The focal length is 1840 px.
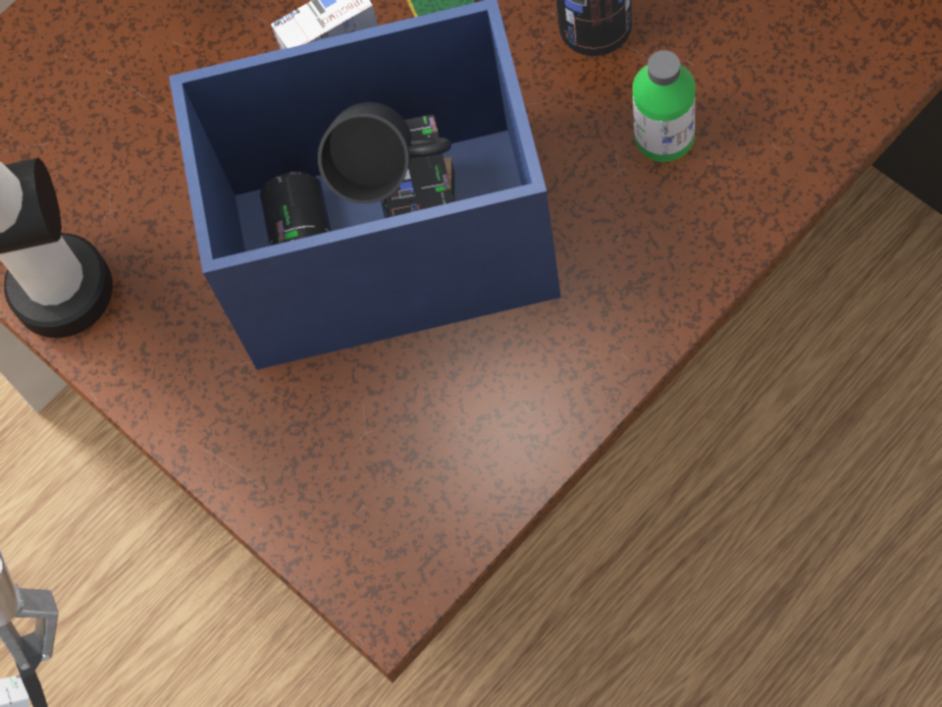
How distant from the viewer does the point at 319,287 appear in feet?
5.362

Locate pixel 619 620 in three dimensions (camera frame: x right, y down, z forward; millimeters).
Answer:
(197, 352, 2434)

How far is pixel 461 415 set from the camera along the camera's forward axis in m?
1.726

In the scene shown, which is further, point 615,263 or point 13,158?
point 13,158

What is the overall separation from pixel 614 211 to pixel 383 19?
0.330 m

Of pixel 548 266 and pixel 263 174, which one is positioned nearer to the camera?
pixel 548 266

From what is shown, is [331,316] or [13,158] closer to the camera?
[331,316]

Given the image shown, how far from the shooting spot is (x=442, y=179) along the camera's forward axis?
1.703m

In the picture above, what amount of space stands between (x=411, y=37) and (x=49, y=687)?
1.219 m

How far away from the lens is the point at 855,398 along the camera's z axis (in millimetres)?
2519

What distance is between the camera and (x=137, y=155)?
1871mm

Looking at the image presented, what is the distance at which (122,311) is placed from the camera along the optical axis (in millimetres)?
1804

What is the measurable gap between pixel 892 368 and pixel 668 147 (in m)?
0.872

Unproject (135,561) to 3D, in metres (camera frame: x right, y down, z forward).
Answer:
(-0.461, 0.286, 2.534)

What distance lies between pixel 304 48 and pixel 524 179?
236mm

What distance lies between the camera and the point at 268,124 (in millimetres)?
1731

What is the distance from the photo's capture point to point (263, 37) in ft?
6.265
